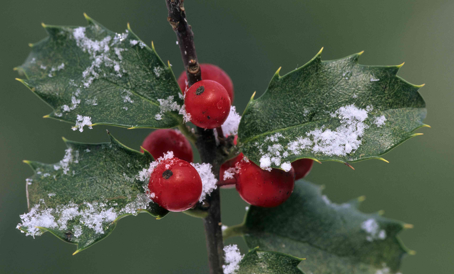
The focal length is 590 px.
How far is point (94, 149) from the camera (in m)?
0.099
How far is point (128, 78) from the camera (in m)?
0.100
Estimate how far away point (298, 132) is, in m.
0.094
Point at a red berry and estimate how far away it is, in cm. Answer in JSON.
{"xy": [264, 185], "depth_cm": 9.5}
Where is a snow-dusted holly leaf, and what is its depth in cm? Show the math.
Position in the image: (330, 114)
Opposite edges: (239, 129), (422, 98)
Size in pixels = √((422 − 239)² + (129 − 98)²) = 186 px
Physical size ≈ 3.0 cm
Distance from the camera = focal length × physical size / size in pixels = 590 × 3.0 / 186 = 9.5 cm
